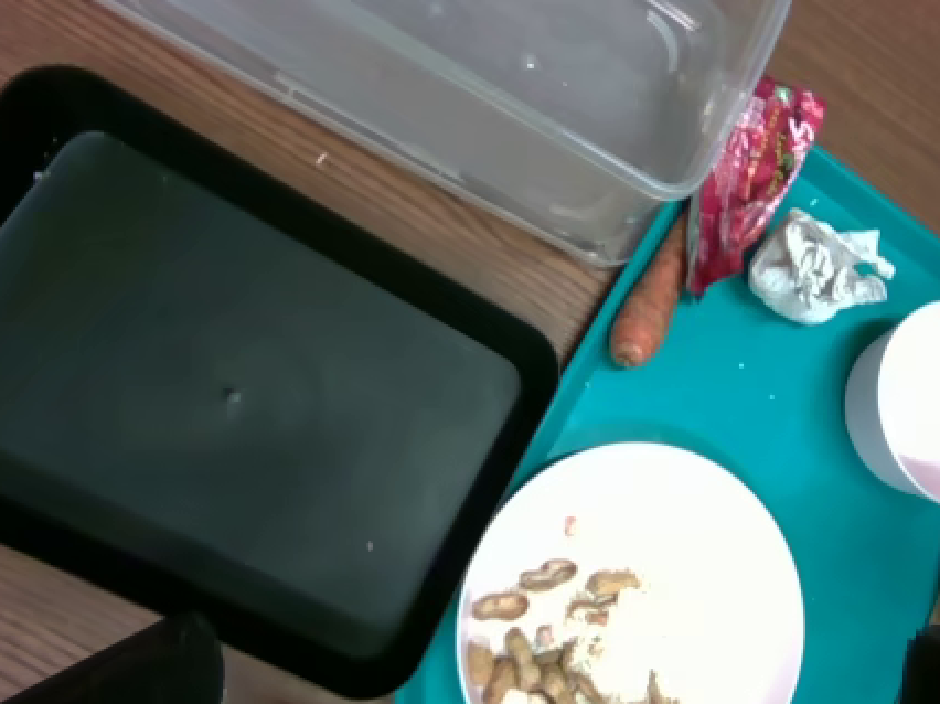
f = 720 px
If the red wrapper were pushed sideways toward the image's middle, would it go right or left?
left
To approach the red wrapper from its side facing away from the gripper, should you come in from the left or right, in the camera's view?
right
